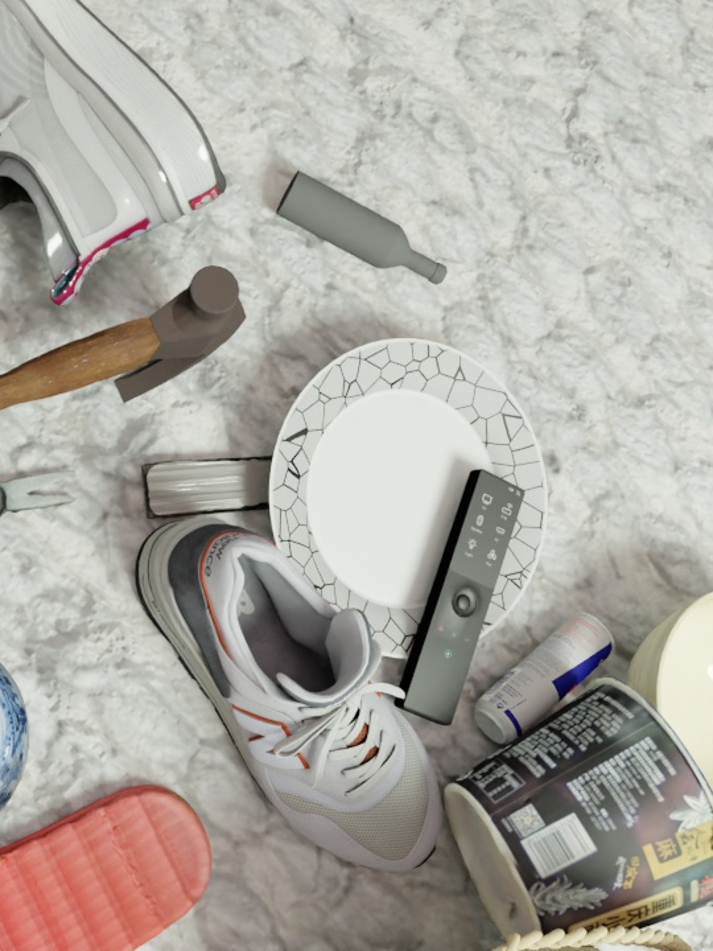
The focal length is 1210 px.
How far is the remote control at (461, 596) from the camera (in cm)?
71.5
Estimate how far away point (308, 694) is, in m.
0.593
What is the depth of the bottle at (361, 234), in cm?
75.8
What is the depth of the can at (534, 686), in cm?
72.9
